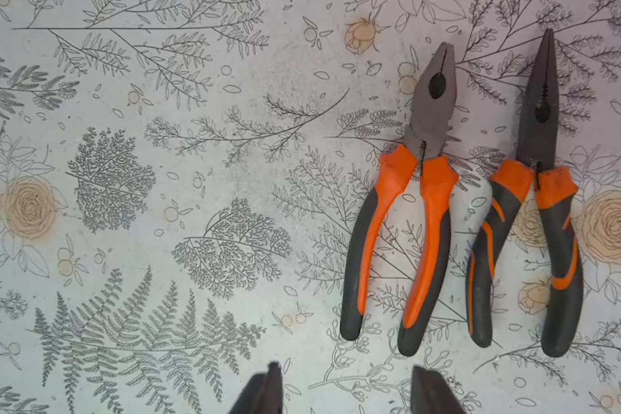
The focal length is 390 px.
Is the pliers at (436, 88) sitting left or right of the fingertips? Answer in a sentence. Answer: With the gripper as reference, the pliers at (436, 88) sits to the right.
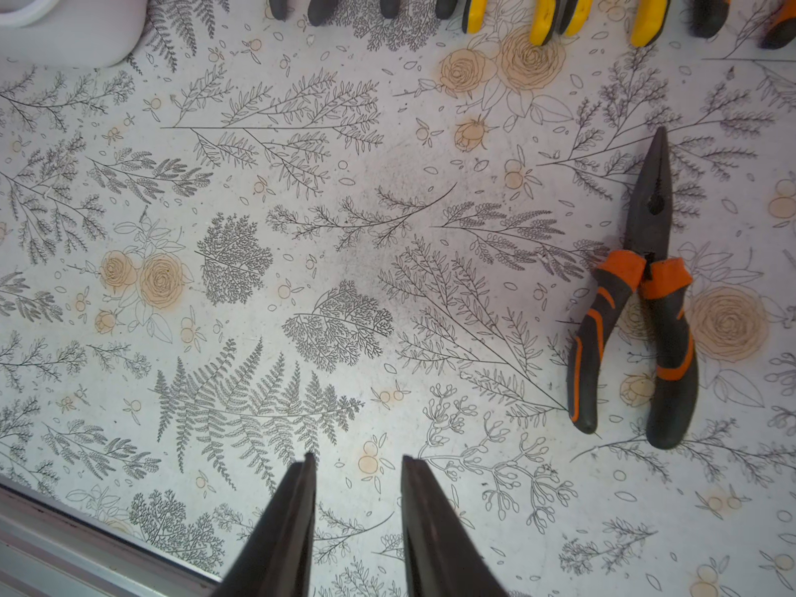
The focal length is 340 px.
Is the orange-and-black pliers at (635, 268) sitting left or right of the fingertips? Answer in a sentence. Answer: With the gripper as reference, the orange-and-black pliers at (635, 268) sits to the right.
